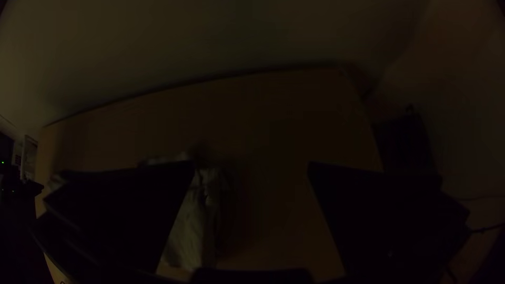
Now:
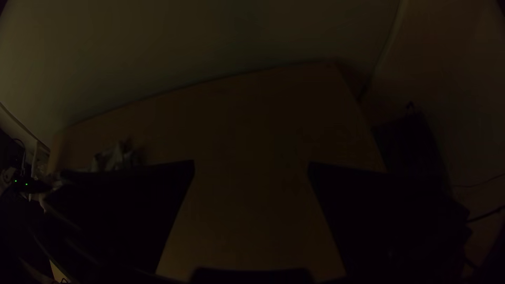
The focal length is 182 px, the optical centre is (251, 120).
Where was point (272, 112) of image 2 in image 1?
[275, 128]
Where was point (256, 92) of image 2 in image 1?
[258, 100]
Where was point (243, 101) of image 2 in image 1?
[242, 110]
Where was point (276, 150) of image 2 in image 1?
[278, 175]
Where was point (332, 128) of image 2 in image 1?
[340, 151]
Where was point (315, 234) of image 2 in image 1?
[311, 261]
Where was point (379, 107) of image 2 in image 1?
[379, 107]
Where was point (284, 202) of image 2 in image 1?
[283, 231]
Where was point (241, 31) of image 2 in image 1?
[244, 25]
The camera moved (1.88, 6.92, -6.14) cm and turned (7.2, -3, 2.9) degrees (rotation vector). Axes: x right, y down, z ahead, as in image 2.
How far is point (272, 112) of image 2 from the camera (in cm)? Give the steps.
Same point in image 1: (275, 128)
Lens distortion: small
With the camera's turn undone = (275, 128) rotated by (-7.2, 3, -2.9) degrees = (286, 150)
Parallax in y = 150 − 112 = 38 px
Pixels from centre = 150 − 120 = 30 px
Depth = (focal length × move down − pixels from centre × move ahead) / parallax = (182 × 6.92 − 30 × (-6.14)) / 38 = (1259.44 − (-184.2)) / 38 = 1443.64 / 38 = 38.0 cm
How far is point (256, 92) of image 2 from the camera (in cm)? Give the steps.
Same point in image 1: (258, 100)
Lens distortion: small
With the camera's turn undone = (258, 100) rotated by (-7.2, 3, -2.9) degrees = (267, 122)
Parallax in y = 122 − 92 = 30 px
Pixels from centre = 122 − 120 = 2 px
Depth = (focal length × move down − pixels from centre × move ahead) / parallax = (182 × 6.92 − 2 × (-6.14)) / 30 = (1259.44 − (-12.28)) / 30 = 1271.72 / 30 = 42.4 cm
